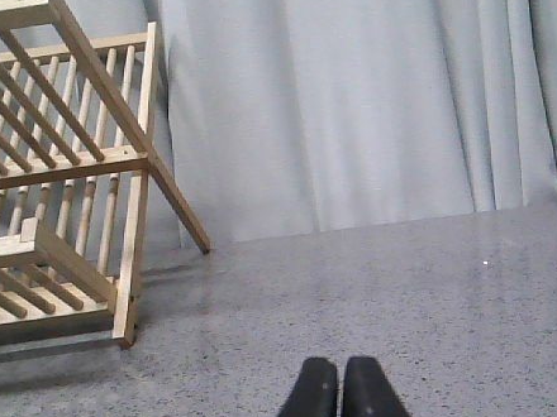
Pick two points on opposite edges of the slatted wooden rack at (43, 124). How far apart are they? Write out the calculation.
True span ~ 24.2 cm
Opposite edges: (72, 14), (72, 326)
Span in pixels = 326 - 14 = 312 px
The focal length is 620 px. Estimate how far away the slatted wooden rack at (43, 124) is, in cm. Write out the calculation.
Depth = focal length * true span / span in pixels = 620 * 24.2 / 312 = 48.1 cm
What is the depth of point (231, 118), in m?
0.758
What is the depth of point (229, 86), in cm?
74.7
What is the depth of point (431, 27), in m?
0.730
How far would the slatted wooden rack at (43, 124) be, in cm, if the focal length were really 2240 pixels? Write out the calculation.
Depth = focal length * true span / span in pixels = 2240 * 24.2 / 312 = 173.7 cm
